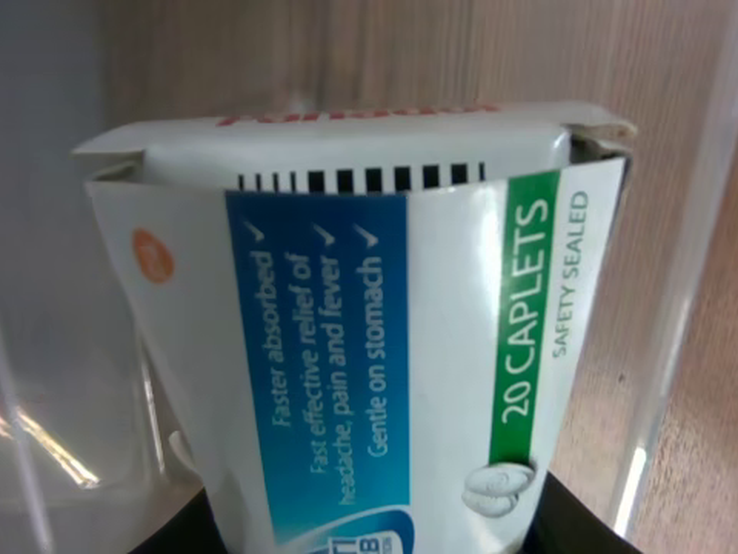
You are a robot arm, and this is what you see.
Along the camera's viewing axis, pixel (657, 474) is 22.5cm out.
The range from the camera to pixel (572, 85) is 16.3cm.
Of pixel (692, 525) and pixel (116, 33), the lower depth value goes to pixel (116, 33).
The scene depth at pixel (323, 99) is 15.7cm.
